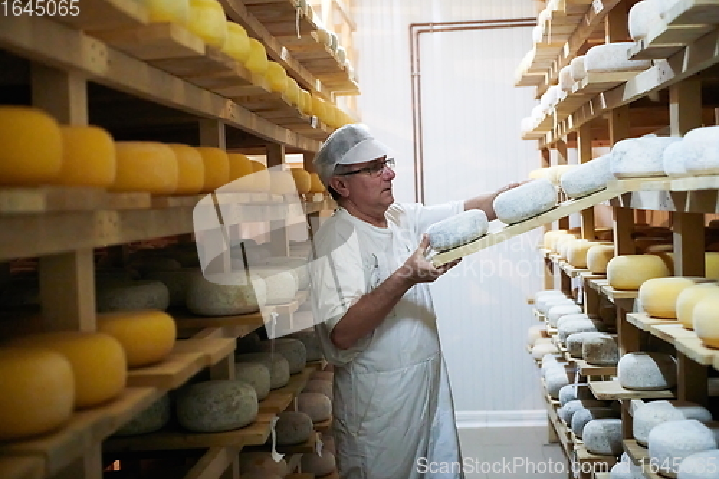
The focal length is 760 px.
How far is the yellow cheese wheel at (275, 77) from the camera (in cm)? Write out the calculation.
Opposite edges: (275, 62), (275, 92)
Actual size ≈ 10.8 cm
Size in the image = 92 - 62 = 30 px
Distance from the camera = focal length × actual size / size in the image = 760 × 10.8 / 30 = 273.6 cm
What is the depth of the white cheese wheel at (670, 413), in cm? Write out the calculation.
Opposite edges: (633, 437), (707, 408)
Actual size ≈ 24.4 cm
Size in the image = √((707 - 633)² + (437 - 408)²) = 79 px
Distance from the camera = focal length × actual size / size in the image = 760 × 24.4 / 79 = 234.7 cm
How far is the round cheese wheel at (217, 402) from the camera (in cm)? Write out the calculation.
Opposite edges: (176, 409), (258, 404)
Actual size ≈ 25.1 cm
Size in the image = √((258 - 176)² + (409 - 404)²) = 82 px
Distance from the camera = focal length × actual size / size in the image = 760 × 25.1 / 82 = 232.6 cm
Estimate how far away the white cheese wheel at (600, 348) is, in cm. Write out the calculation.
Opposite edges: (582, 349), (618, 349)
Actual size ≈ 15.0 cm
Size in the image = 618 - 582 = 36 px
Distance from the camera = focal length × actual size / size in the image = 760 × 15.0 / 36 = 316.7 cm
